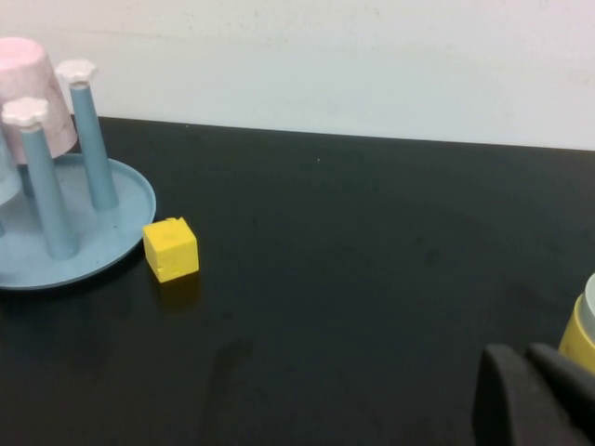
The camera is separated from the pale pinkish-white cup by 402 mm.
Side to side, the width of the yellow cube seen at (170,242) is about 44 mm.
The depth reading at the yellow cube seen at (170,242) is 439 mm.
